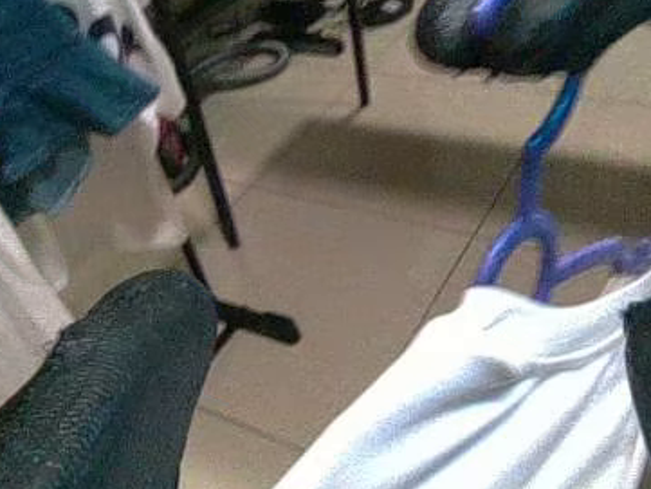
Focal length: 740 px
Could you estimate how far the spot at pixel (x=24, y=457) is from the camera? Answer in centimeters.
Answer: 6.4 centimeters
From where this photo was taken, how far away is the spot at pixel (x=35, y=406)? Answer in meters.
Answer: 0.068 meters
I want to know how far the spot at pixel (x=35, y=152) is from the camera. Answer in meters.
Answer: 0.859 meters
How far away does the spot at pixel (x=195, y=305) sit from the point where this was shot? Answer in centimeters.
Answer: 9.8 centimeters
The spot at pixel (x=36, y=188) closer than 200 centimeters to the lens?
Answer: yep
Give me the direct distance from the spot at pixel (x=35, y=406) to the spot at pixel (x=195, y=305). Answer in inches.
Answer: 1.2 inches
